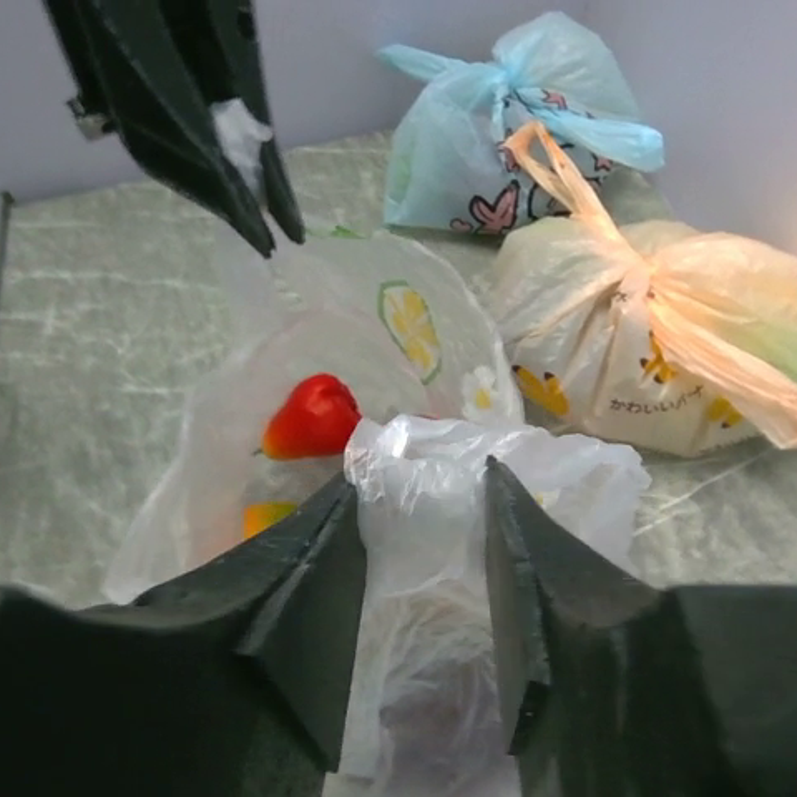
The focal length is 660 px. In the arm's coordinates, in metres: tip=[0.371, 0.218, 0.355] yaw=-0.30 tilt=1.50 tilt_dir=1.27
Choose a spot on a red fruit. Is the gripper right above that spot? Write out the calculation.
Red fruit: pixel (316, 419)
Where the gripper would land: (428, 515)
Offset right in the picture ~ -0.092 m
Offset up in the picture ~ 0.192 m
Picture right, in the arm's axes = (cos(yaw), sin(yaw)) = (cos(-0.30), sin(-0.30)) = (0.955, -0.296)
Picture up, in the arm's axes = (-sin(yaw), cos(yaw)) = (0.296, 0.955)
Move = offset right * picture right + offset up * picture up = -0.092 * (0.955, -0.296) + 0.192 * (0.296, 0.955) = (-0.031, 0.211) m
New position = tip + move = (0.371, 0.218) + (-0.031, 0.211) = (0.340, 0.429) m
Distance to move = sqrt((-0.031)**2 + 0.211**2) = 0.213 m
Lined up (within 0.02 m)? 0.213 >= 0.02, so no
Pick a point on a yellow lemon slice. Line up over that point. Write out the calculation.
Yellow lemon slice: pixel (405, 316)
Where the gripper would land: (428, 515)
Offset right in the picture ~ -0.021 m
Offset up in the picture ~ 0.185 m
Picture right, in the arm's axes = (cos(yaw), sin(yaw)) = (cos(-0.30), sin(-0.30)) = (0.955, -0.296)
Picture up, in the arm's axes = (-sin(yaw), cos(yaw)) = (0.296, 0.955)
Move = offset right * picture right + offset up * picture up = -0.021 * (0.955, -0.296) + 0.185 * (0.296, 0.955) = (0.035, 0.183) m
New position = tip + move = (0.371, 0.218) + (0.035, 0.183) = (0.406, 0.401) m
Distance to move = sqrt(0.035**2 + 0.183**2) = 0.186 m
Lined up before moving (within 0.02 m)? 0.186 >= 0.02, so no
